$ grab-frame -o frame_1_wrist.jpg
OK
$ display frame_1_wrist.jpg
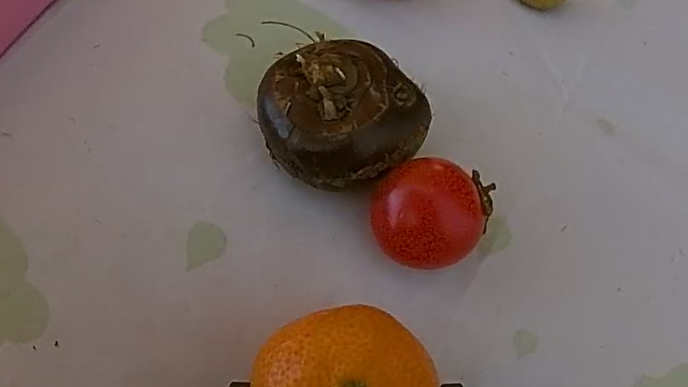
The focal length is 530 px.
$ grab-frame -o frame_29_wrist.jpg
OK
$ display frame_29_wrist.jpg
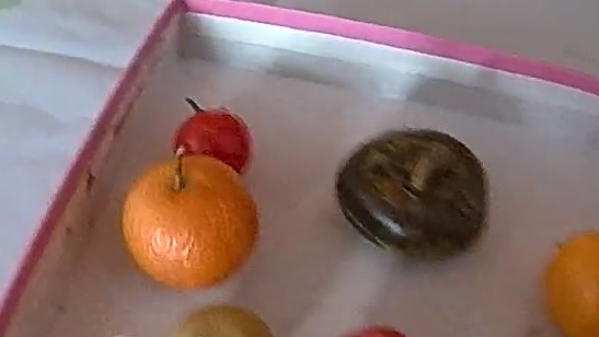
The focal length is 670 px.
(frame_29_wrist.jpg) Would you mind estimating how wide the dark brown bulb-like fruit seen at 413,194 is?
0.049m

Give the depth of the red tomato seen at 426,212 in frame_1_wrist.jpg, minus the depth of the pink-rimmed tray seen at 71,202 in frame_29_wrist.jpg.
-0.068m

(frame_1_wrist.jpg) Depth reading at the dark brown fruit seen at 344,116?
0.127m

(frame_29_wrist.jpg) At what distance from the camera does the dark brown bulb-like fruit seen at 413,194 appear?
0.204m

